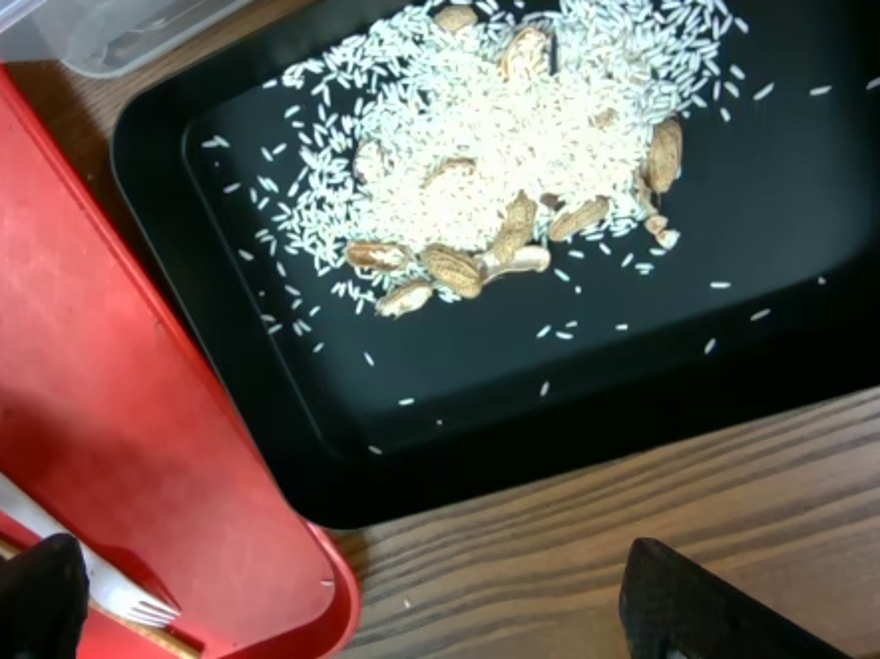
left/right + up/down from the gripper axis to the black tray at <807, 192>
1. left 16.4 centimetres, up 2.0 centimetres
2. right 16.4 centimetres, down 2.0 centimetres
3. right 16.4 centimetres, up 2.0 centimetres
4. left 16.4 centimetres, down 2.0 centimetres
3.
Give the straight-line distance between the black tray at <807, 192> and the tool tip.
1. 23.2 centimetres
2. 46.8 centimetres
1.
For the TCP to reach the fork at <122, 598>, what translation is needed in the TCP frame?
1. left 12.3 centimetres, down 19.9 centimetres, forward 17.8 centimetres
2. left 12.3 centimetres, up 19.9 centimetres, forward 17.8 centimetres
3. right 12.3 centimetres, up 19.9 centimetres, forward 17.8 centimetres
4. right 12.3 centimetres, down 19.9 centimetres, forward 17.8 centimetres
1.
